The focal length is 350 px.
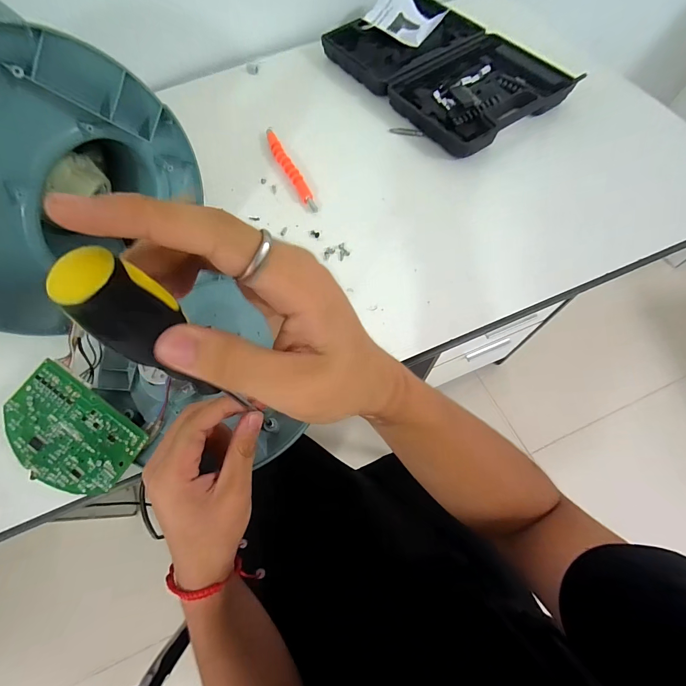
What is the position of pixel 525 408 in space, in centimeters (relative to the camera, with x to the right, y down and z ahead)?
(53.8, 19.3, 105.0)

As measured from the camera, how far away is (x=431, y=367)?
31.22 inches

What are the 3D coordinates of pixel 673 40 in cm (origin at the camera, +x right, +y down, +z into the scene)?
(87.1, -80.0, 95.3)

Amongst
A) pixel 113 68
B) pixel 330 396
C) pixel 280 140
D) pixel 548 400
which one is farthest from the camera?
pixel 548 400

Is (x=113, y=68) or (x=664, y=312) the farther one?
(x=664, y=312)

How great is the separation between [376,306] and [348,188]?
0.18 m

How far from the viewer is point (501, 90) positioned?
49.1cm

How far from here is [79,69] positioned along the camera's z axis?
0.26 metres

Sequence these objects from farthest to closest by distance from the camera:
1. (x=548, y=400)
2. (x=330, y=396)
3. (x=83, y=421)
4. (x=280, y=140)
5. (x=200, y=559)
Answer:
(x=548, y=400), (x=280, y=140), (x=83, y=421), (x=200, y=559), (x=330, y=396)

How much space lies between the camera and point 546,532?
0.28m

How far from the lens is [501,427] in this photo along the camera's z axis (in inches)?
42.20

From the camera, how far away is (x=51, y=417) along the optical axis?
316mm

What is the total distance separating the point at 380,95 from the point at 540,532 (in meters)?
0.57

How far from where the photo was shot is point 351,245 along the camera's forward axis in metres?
0.43

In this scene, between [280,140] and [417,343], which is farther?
[280,140]

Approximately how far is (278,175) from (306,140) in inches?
3.13

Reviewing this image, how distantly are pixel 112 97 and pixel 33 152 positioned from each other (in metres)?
0.08

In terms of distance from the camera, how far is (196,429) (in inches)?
9.47

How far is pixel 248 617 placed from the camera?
0.947 feet

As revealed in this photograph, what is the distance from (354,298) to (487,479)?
8.72 inches

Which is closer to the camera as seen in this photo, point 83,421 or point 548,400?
point 83,421

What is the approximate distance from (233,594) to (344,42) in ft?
2.41

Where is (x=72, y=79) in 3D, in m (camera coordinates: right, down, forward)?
(-0.208, -0.203, 0.259)
